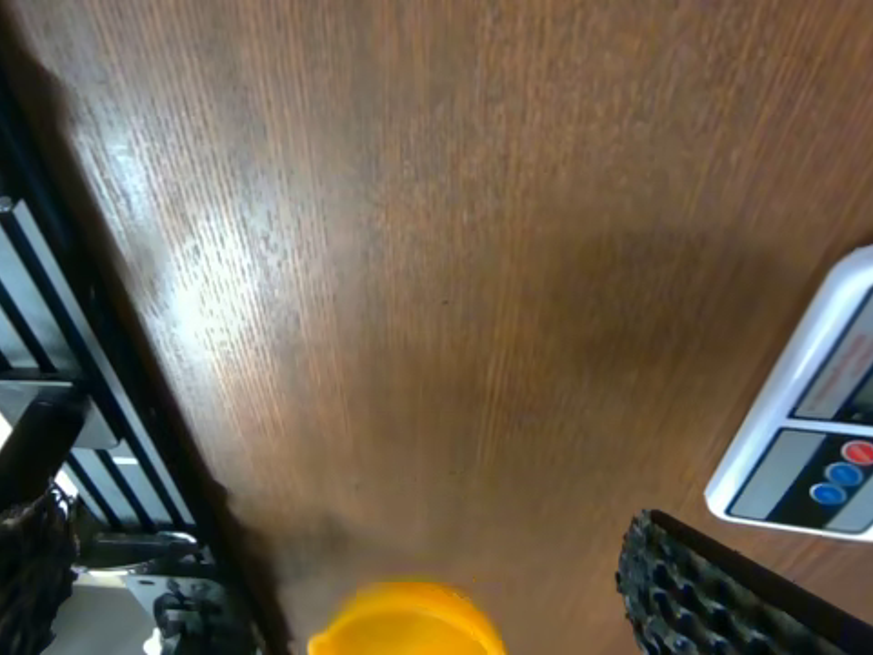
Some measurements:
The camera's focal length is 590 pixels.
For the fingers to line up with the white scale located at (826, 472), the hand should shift 19 centimeters to the right.
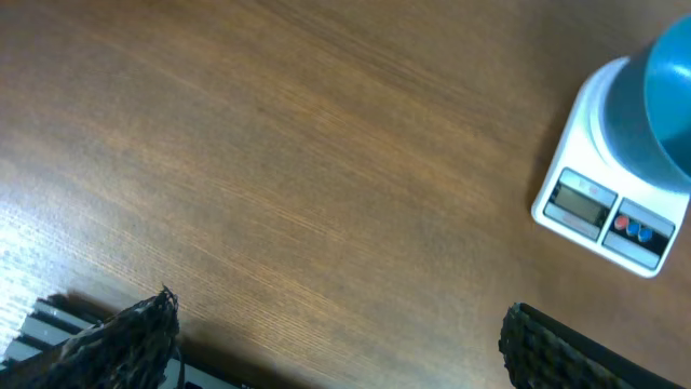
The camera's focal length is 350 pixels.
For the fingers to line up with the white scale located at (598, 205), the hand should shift 26 centimeters to the right.
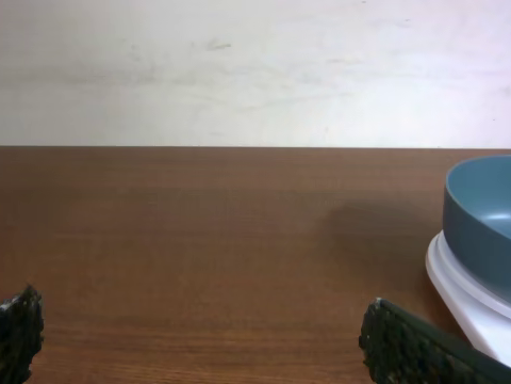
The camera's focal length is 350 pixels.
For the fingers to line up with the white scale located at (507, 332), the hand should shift 22 centimeters to the right.
